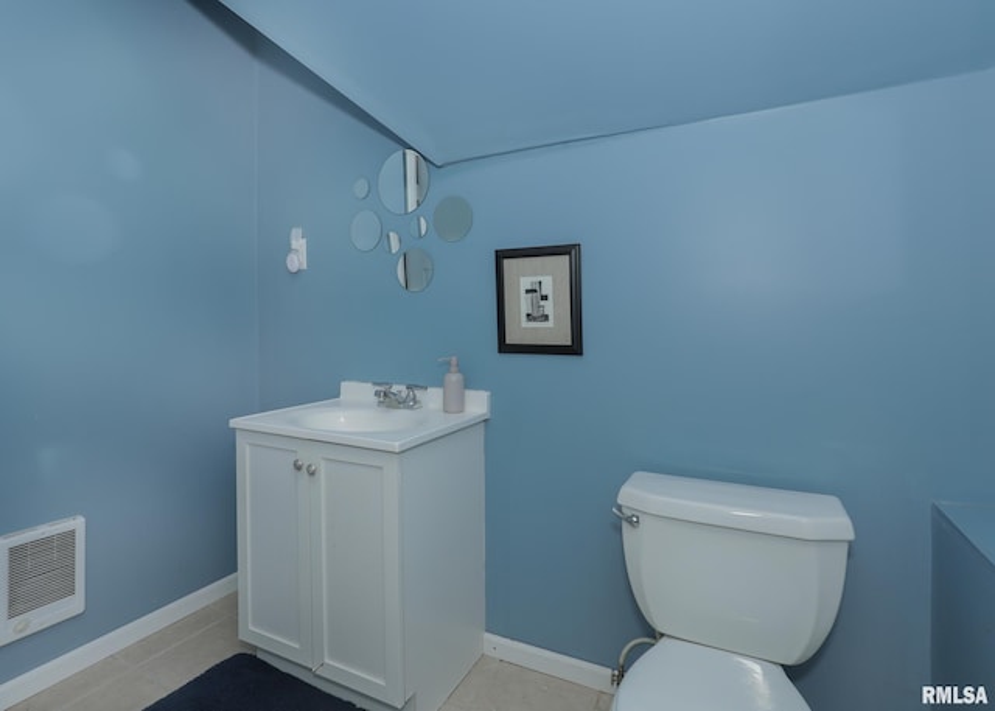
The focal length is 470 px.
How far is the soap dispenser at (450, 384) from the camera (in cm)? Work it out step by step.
Edge pixels: (451, 356), (454, 413)
Physical size: about 20.0 cm
Size in the image = sqrt((454 - 451)^2 + (413 - 356)^2) = 57 px
Depth = focal length * physical size / size in the image = 470 * 20.0 / 57 = 164.9 cm
